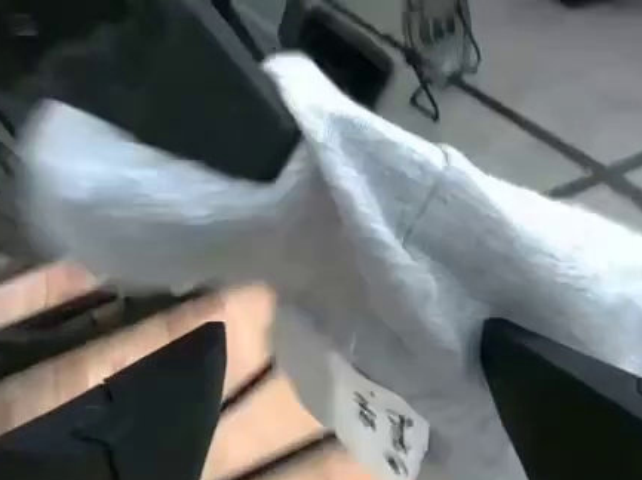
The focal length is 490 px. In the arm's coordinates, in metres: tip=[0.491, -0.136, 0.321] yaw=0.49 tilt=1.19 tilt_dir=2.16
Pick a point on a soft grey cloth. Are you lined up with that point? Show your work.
Soft grey cloth: pixel (444, 254)
Where the gripper would land if lowered vertically: (368, 346)
Error right in the image: about 0.019 m
Error up in the image: about 0.007 m
Image right, in the arm's axes = (cos(yaw), sin(yaw)) = (cos(0.49), sin(0.49)) = (0.882, 0.471)
Image up, in the arm's axes = (-sin(yaw), cos(yaw)) = (-0.471, 0.882)
Move = error right * image right + error up * image up = 0.019 * (0.882, 0.471) + 0.007 * (-0.471, 0.882) = (0.013, 0.015) m
Target = tip + move = (0.491, -0.136) + (0.013, 0.015) = (0.504, -0.121) m
Distance to move = sqrt(0.013^2 + 0.015^2) = 0.01985 m
Lined up (within 0.02 m)? 0.01985 < 0.02, so yes
